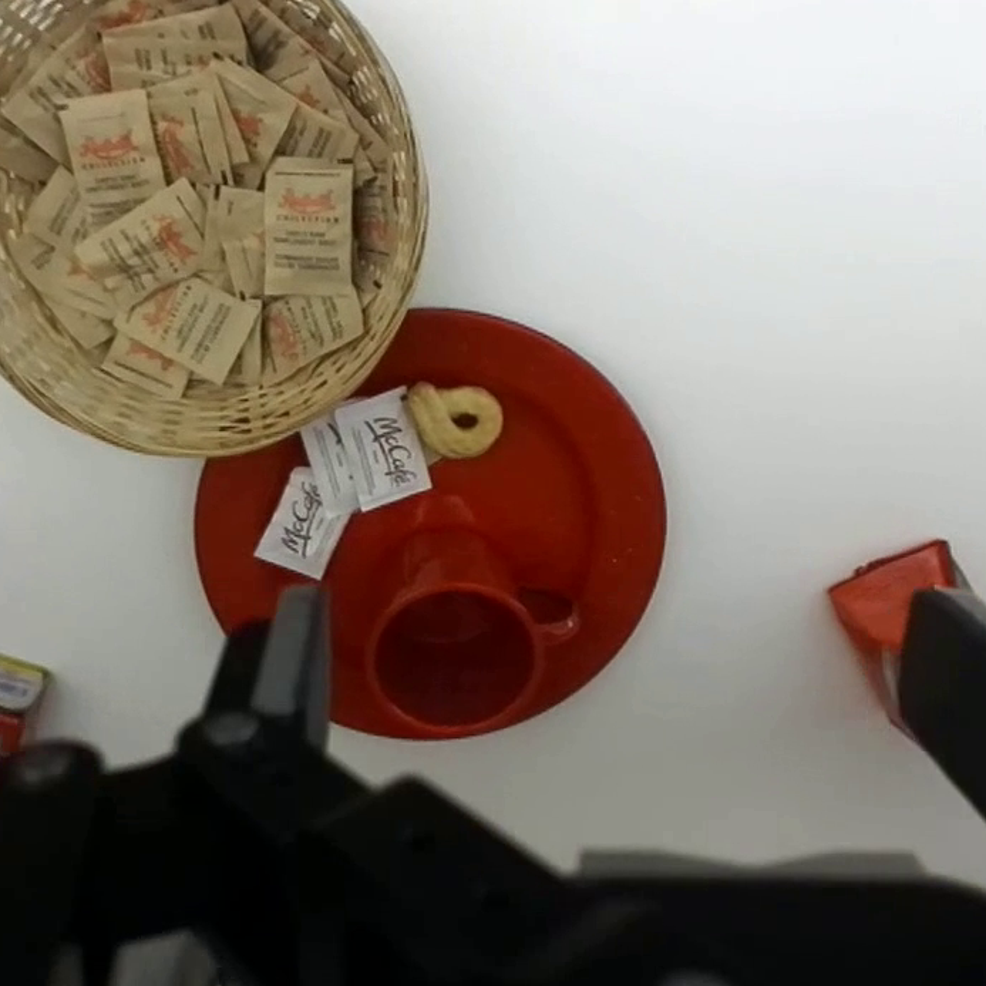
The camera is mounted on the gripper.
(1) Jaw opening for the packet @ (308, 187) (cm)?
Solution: 4.1cm.
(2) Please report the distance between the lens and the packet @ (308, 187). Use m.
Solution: 0.483m.
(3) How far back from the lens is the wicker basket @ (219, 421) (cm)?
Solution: 51.3cm.
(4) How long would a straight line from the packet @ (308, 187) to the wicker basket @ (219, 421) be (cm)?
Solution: 12.0cm.
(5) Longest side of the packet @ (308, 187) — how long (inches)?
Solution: 2.4in.
